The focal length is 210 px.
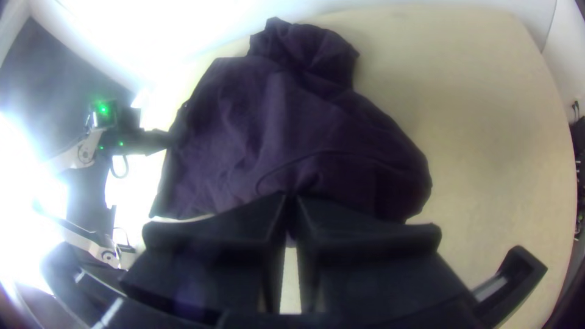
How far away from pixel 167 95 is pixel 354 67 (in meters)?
0.634

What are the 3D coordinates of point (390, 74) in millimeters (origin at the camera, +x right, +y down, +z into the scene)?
(146, -98, 281)

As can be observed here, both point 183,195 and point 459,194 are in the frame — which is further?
point 183,195

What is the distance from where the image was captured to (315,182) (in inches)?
4.38

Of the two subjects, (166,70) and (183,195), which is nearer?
(183,195)

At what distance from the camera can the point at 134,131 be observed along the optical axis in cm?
35.0

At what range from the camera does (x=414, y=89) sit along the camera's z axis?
0.255 m

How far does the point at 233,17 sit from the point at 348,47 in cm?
47.5

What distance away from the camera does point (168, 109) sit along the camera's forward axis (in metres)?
0.583

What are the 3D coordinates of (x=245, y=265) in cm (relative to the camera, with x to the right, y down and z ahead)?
(-1.0, 2.7, 3.8)

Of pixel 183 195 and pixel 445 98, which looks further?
pixel 183 195

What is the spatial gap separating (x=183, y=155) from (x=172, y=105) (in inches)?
11.44

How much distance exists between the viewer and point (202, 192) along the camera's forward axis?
32.6 centimetres

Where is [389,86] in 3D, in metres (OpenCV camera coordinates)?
(0.140, -0.078, 0.275)

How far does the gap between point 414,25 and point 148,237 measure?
0.427m

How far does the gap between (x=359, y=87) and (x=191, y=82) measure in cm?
50.1

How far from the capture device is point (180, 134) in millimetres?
400

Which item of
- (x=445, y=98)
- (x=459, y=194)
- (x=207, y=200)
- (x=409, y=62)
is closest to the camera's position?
(x=459, y=194)

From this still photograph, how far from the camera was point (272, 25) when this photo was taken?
0.374 meters

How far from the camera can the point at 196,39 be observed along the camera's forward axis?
2.284 feet

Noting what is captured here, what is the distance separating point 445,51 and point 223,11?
619 millimetres

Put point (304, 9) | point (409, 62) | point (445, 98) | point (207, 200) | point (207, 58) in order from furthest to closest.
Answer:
point (207, 58)
point (304, 9)
point (207, 200)
point (409, 62)
point (445, 98)

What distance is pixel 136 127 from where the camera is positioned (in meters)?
0.358
